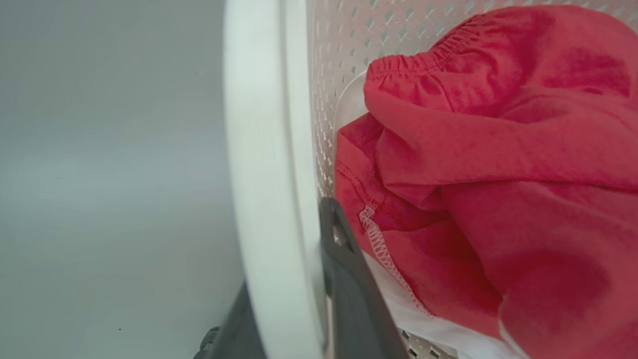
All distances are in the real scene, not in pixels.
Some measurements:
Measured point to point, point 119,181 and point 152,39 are 6.3 in apart.
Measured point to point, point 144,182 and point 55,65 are 6.8 in apart.
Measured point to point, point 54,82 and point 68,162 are 3.6 in apart.
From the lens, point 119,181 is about 12.3 in away.
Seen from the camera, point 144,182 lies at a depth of 12.3 in.
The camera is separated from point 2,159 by 12.4 in.
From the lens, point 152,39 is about 13.2 in away.
